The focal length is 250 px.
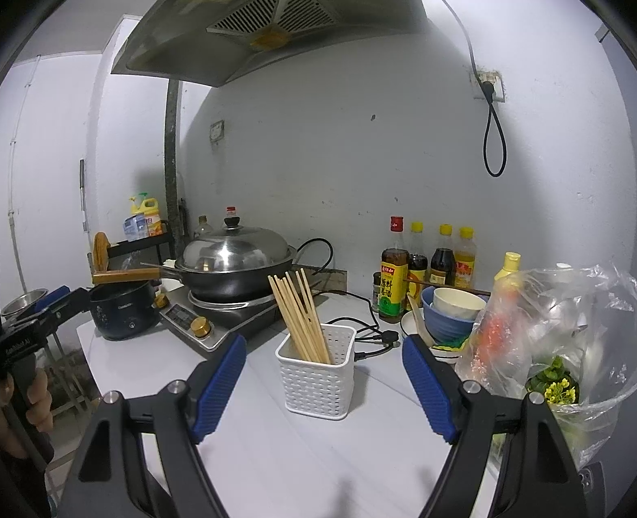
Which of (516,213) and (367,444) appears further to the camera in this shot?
(516,213)

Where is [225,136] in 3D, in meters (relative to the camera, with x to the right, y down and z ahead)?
(-0.397, -0.523, 0.917)

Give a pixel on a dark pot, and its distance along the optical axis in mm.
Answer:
[124,313], 494 mm

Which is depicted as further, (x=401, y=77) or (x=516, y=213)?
(x=401, y=77)

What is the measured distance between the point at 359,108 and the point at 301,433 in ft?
2.564

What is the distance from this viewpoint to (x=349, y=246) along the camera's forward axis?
756 millimetres

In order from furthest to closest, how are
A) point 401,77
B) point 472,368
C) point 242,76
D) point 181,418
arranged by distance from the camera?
point 242,76 → point 401,77 → point 472,368 → point 181,418

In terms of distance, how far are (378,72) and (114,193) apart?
1.267 meters

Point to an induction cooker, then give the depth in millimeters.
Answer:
(221,317), 494 millimeters

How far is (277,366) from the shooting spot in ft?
1.503

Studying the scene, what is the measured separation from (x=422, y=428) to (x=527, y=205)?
0.568 meters

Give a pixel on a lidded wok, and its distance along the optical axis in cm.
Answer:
(234, 261), 52.7 cm

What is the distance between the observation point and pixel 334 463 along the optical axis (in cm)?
24.4

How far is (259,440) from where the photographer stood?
28.2 centimetres

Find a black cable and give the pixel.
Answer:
(389,337)

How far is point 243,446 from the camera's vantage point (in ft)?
0.882

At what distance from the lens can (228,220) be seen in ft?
2.009

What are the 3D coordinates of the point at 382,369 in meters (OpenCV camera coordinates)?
(0.123, 0.211, 0.435)

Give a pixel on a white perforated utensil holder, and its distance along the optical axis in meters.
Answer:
(318, 374), 0.302 meters

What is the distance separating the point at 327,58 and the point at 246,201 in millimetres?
617

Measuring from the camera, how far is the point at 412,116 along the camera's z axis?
0.558 meters

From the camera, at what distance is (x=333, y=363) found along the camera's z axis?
0.403m
